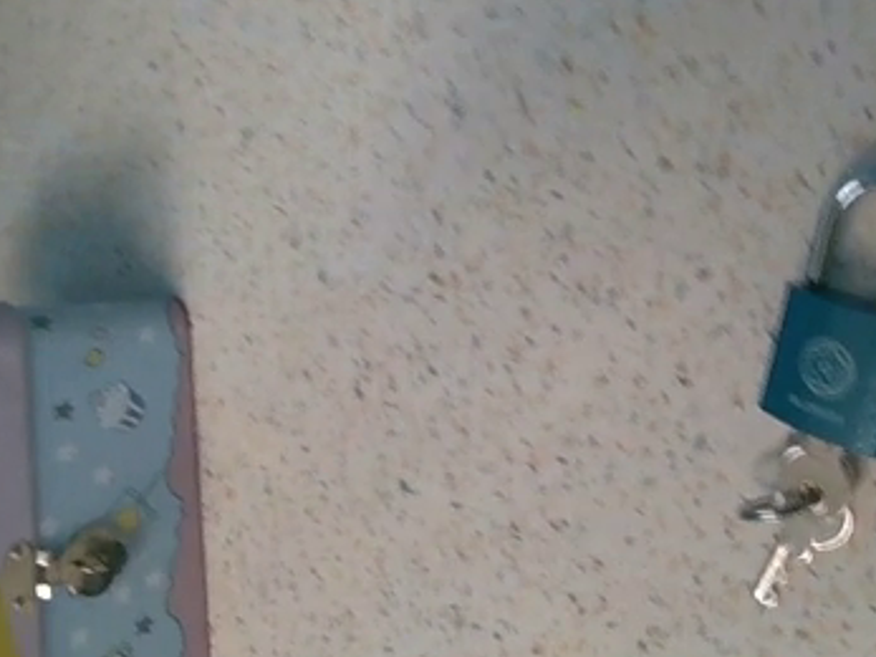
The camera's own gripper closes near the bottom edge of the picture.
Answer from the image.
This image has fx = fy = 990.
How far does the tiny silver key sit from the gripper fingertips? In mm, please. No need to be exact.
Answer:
109 mm
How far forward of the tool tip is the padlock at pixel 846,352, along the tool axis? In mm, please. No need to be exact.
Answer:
75 mm
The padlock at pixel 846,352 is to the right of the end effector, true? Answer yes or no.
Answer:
yes
